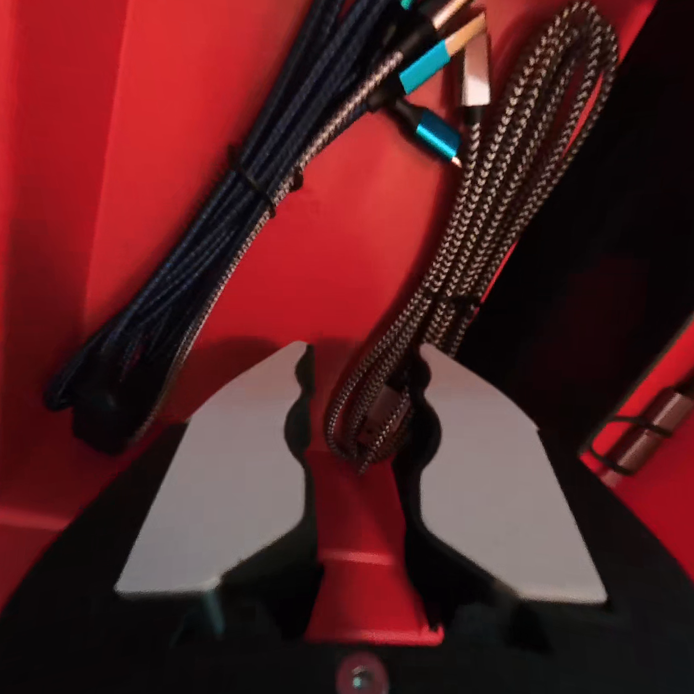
From the look of it, pixel column 104, row 254 is 14.3 cm from the camera.
Pixel column 402, row 254 sits 15.6 cm from the camera.
Pixel column 35, row 302 appears at a camera distance of 11.6 cm.
The scene depth at pixel column 607, row 600 is 6.0 cm.
The actual distance between pixel column 678, row 400 and pixel column 35, row 302 is close to 25.0 cm.
Relative to the camera, pixel column 88, row 159 sits at a depth of 12.2 cm.
